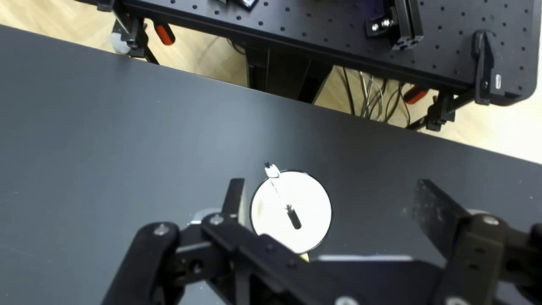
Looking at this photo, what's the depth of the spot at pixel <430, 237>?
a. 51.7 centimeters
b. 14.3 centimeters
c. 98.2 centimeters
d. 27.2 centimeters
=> b
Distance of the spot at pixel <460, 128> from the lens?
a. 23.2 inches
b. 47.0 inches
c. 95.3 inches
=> b
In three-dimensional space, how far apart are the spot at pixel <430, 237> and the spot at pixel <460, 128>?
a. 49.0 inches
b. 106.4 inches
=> a
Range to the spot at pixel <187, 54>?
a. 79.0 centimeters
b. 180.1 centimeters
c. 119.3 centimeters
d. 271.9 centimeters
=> c
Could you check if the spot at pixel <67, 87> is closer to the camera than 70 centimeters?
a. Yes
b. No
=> a
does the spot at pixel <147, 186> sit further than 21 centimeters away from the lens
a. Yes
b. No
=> a
